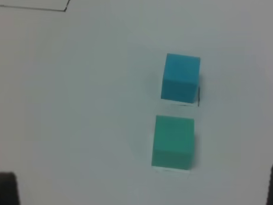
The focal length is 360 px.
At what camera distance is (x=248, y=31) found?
0.518 meters

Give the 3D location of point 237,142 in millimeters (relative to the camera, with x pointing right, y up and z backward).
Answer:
(112, -44, -407)

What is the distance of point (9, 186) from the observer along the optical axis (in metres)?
0.110

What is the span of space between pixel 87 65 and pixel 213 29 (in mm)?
189

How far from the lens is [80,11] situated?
1.761ft

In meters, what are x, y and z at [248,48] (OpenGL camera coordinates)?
(0.152, 0.073, -0.496)

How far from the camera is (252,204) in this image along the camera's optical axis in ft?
1.199

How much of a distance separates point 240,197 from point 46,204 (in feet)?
0.634

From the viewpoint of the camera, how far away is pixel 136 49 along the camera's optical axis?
491 millimetres

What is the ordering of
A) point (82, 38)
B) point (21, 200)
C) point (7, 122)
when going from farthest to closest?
point (82, 38) > point (7, 122) > point (21, 200)

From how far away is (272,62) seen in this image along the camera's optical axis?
0.481m

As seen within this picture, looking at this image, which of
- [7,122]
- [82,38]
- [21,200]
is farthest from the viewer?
[82,38]

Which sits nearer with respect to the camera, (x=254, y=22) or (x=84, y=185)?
(x=84, y=185)

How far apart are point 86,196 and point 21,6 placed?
1.050 feet

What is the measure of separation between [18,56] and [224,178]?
302 mm

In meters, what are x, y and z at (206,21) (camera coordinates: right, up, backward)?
(0.103, 0.118, -0.529)

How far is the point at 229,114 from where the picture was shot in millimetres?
430

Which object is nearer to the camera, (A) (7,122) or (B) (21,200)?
(B) (21,200)

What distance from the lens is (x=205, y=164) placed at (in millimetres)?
390

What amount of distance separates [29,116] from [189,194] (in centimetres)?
20.2

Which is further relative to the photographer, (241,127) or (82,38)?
(82,38)

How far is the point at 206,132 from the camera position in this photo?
41.4cm

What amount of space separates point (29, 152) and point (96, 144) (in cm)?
7.2
